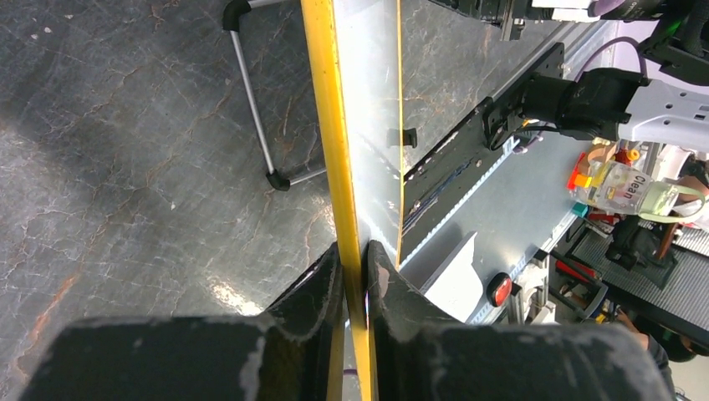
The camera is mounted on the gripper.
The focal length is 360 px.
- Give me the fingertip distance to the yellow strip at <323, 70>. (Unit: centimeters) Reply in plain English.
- The gap is 8 cm.
